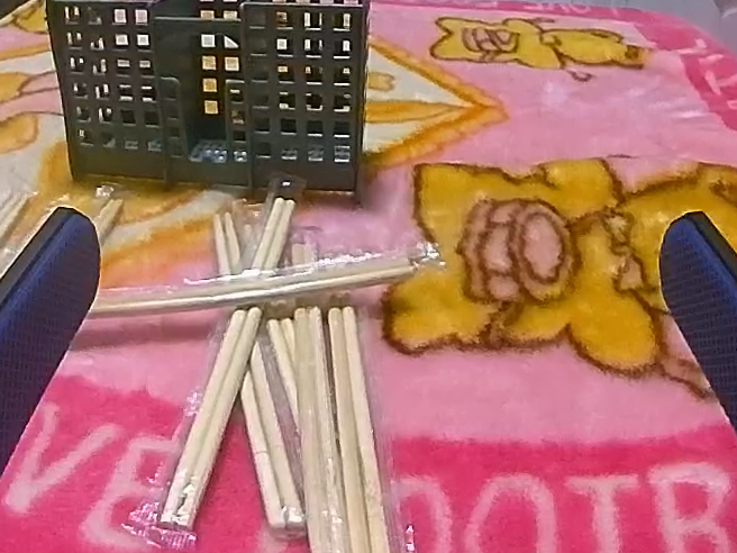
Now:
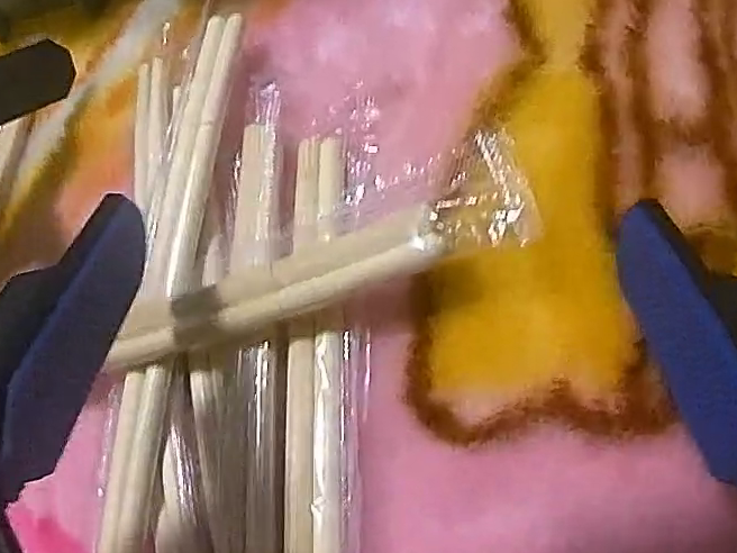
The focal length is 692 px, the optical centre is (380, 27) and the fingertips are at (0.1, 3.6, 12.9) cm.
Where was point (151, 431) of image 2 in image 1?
[248, 335]
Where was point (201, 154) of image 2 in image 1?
[276, 247]
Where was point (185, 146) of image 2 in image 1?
[266, 243]
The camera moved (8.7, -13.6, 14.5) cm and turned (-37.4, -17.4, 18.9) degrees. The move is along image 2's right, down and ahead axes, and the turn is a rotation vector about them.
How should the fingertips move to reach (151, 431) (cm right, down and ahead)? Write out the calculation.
Same point in image 1: (248, 335)
Lens distortion: large, but it mostly cancels out here
With the camera's turn undone = (248, 335) rotated by (37.4, 17.4, -18.9) degrees = (492, -144)
Disparity in y = -144 - 431 = -575 px
Pixels from centre = -144 - 27 = -171 px
Depth = (focal length · move down - pixels from centre · move ahead) / disparity = (692 · (-13.6) - (-171) · 14.5) / (-575) = (-9411.2 - (-2479.5)) / (-575) = -6931.7 / (-575) = 12.1 cm
Right of the camera ≈ -4.8 cm
Down from the camera ≈ 8.4 cm
From the fingertips = (right, down, depth) - fingertips = (-4.8, 8.4, 12.1) - (0.1, 3.6, 12.9) = (-4.9, 4.8, -0.8) cm
If I closed now, would that point be between the fingertips? no
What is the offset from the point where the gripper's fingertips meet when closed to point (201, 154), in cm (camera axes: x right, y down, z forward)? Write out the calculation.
Same point in image 1: (276, 247)
Lens distortion: small
With the camera's turn undone = (276, 247) rotated by (37.4, 17.4, -18.9) degrees = (492, -231)
Disparity in y = -231 - 154 = -385 px
Pixels from centre = -231 - 27 = -258 px
Depth = (focal length · move down - pixels from centre · move ahead) / disparity = (692 · (-13.6) - (-258) · 14.5) / (-385) = (-9411.2 - (-3741)) / (-385) = -5670.2 / (-385) = 14.7 cm
Right of the camera = (x - centre x) · depth / focal length = (201 - 380) · 14.7 / 692 = -3.8 cm
Down from the camera = (y - centre y) · depth / focal length = (154 - 27) · 14.7 / 692 = 2.7 cm
From the fingertips = (right, down, depth) - fingertips = (-3.8, 2.7, 14.7) - (0.1, 3.6, 12.9) = (-3.9, -0.9, 1.8) cm
If I closed now, would that point be between the fingertips? no
